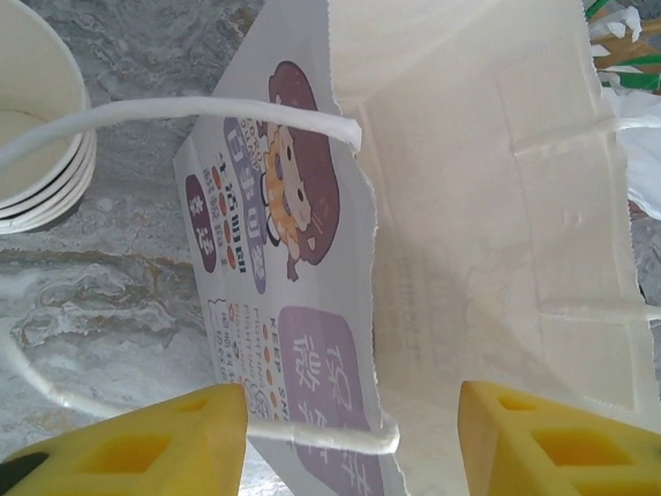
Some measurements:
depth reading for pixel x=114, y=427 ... 74 millimeters
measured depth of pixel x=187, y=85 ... 372 millimeters
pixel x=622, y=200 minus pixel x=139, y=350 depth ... -164 millimeters
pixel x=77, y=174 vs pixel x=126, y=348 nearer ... pixel x=77, y=174
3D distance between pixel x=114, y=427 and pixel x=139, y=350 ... 292 millimeters
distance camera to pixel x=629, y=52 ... 303 millimeters
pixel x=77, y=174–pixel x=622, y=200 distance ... 234 millimeters
